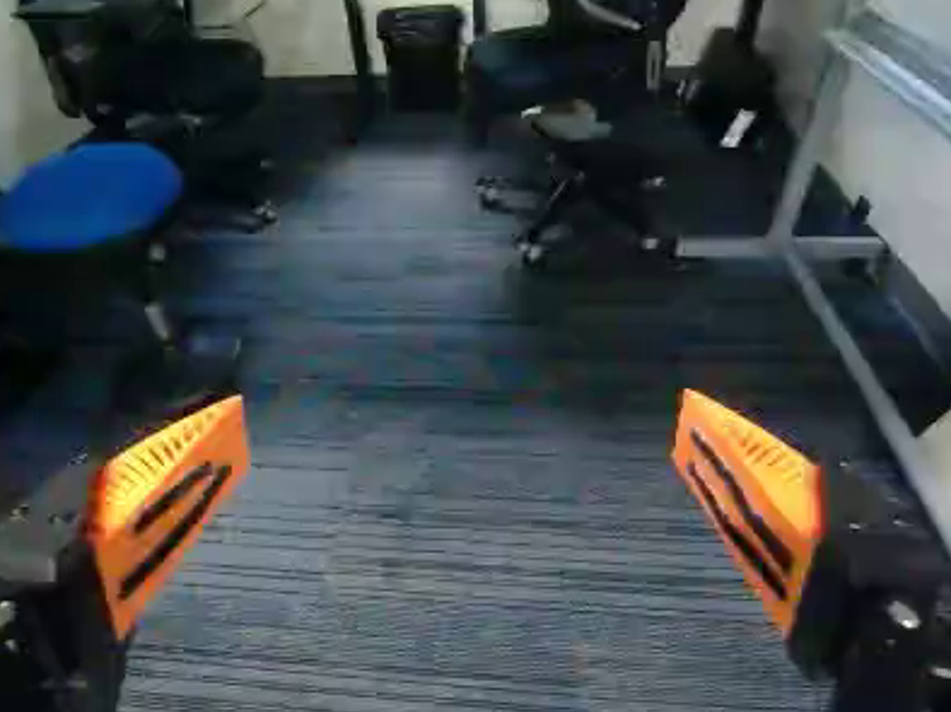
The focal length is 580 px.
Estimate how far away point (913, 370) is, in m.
1.306
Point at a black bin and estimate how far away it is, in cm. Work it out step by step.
Position in the image: (423, 61)
Opposite edges: (419, 6), (419, 112)
Size in the image = 112 - 6 = 106 px
Real size: about 43.5 cm
Distance = focal length * real size / size in the image = 580 * 43.5 / 106 = 238.0 cm
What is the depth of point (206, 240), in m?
1.870
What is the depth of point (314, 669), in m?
0.918
